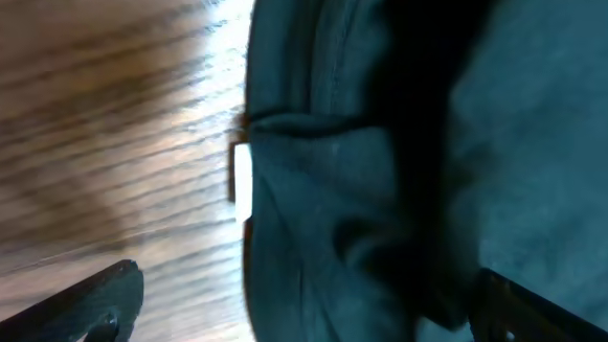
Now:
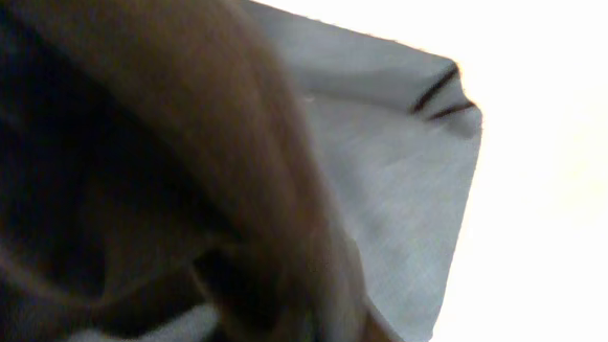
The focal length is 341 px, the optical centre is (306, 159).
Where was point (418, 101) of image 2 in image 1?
out of view
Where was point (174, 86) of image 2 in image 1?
out of view
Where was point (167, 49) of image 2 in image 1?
out of view
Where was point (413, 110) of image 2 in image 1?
out of view
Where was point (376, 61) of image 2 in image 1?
out of view
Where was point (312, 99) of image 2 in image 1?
out of view
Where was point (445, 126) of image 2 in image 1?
out of view
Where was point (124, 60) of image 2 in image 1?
out of view
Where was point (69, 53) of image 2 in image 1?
out of view
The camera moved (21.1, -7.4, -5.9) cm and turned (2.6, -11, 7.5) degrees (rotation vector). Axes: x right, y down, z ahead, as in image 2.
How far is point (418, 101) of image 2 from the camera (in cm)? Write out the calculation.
Match in image 1: out of view, so can't triangulate
Estimated depth ≈ 19.0 cm
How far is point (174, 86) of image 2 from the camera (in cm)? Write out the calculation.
Match in image 1: out of view, so can't triangulate
Estimated depth ≈ 13.4 cm
